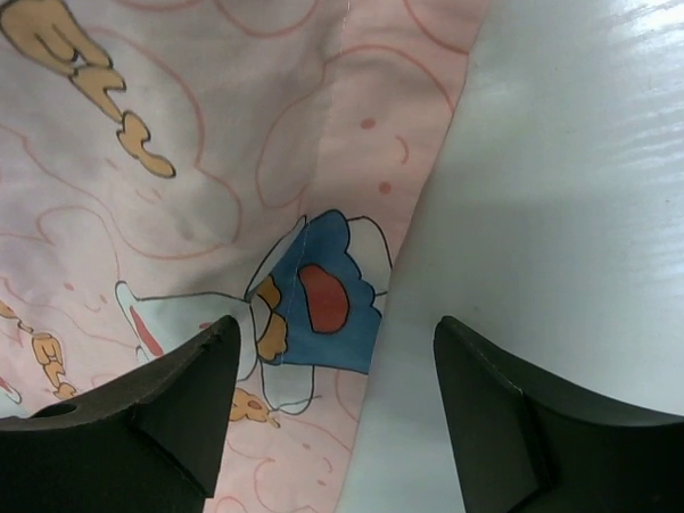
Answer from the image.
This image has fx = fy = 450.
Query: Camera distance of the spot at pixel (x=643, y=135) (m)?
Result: Approx. 0.110 m.
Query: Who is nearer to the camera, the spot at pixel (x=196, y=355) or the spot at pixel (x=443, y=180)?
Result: The spot at pixel (x=196, y=355).
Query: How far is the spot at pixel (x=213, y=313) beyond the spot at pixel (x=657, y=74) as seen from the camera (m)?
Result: Approx. 0.046 m.
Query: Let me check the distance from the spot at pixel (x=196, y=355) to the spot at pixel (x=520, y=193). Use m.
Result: Approx. 0.095 m.
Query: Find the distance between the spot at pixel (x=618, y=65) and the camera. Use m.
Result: Approx. 0.106 m.
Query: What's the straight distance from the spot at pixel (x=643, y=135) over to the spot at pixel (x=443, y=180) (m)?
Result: Approx. 0.050 m.
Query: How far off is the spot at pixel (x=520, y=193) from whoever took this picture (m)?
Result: Approx. 0.125 m.
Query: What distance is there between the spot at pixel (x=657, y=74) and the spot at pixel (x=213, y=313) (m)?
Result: Approx. 0.139 m.
